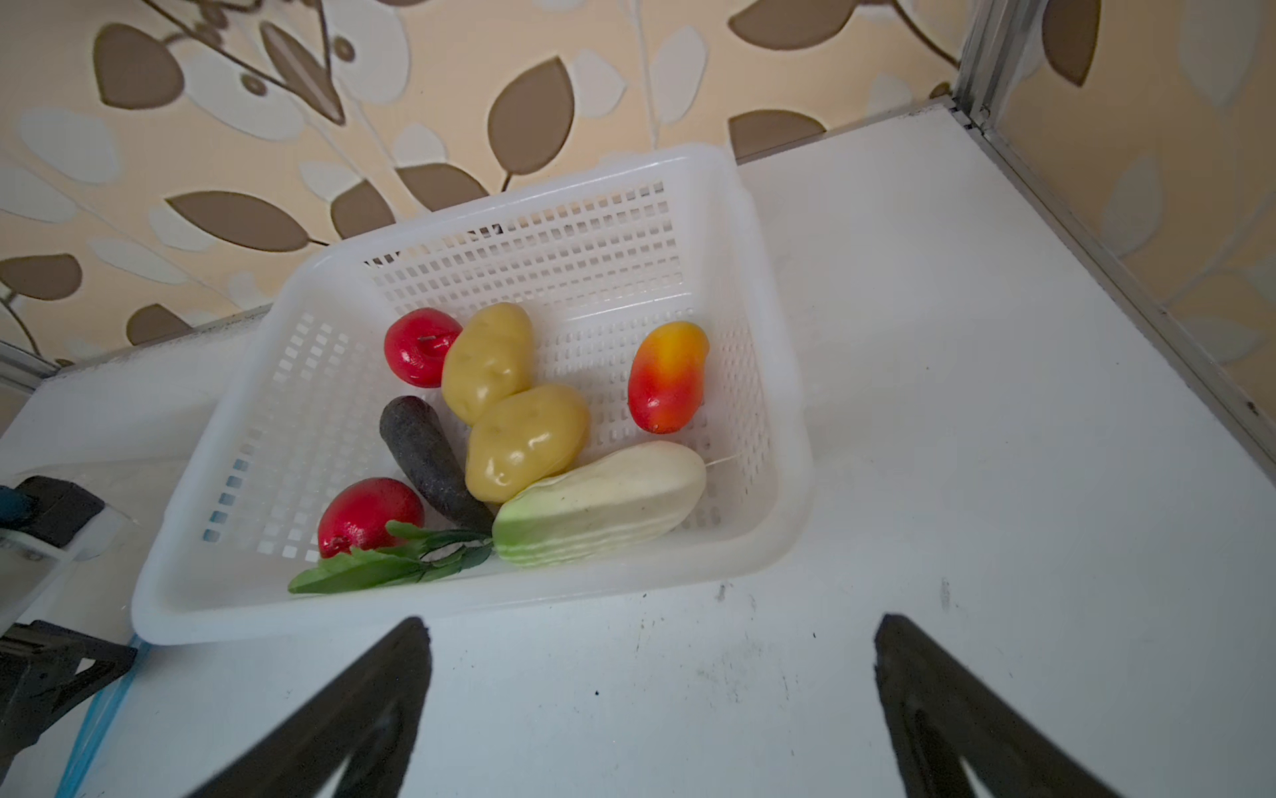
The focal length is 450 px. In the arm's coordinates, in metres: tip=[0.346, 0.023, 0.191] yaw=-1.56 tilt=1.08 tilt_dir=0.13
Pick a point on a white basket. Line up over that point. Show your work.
White basket: pixel (479, 587)
Where the gripper would land: (726, 686)
Error right in the picture ≈ -0.092 m
Error up in the picture ≈ 0.030 m
Picture right, in the arm's axes = (cos(yaw), sin(yaw)) = (cos(-1.56), sin(-1.56)) = (0.011, -1.000)
Picture up, in the arm's axes = (-sin(yaw), cos(yaw)) = (1.000, 0.011)
Move = error right × picture right + error up × picture up = -0.092 × (0.011, -1.000) + 0.030 × (1.000, 0.011) = (0.029, 0.092) m
New position = tip + move = (0.346, 0.023) + (0.029, 0.092) = (0.375, 0.115) m
Distance to move = √(0.029² + 0.092²) = 0.096 m
Lined up before moving (within 0.02 m)? 0.096 ≥ 0.02, so no
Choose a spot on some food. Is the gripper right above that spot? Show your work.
Food: pixel (526, 443)
Where the gripper would land: (726, 686)
Error right in the picture ≈ -0.106 m
Error up in the picture ≈ 0.118 m
Picture right, in the arm's axes = (cos(yaw), sin(yaw)) = (cos(-1.56), sin(-1.56)) = (0.011, -1.000)
Picture up, in the arm's axes = (-sin(yaw), cos(yaw)) = (1.000, 0.011)
Move = error right × picture right + error up × picture up = -0.106 × (0.011, -1.000) + 0.118 × (1.000, 0.011) = (0.117, 0.107) m
New position = tip + move = (0.346, 0.023) + (0.117, 0.107) = (0.463, 0.130) m
Distance to move = √(0.117² + 0.107²) = 0.159 m
Lined up (within 0.02 m)? 0.159 ≥ 0.02, so no
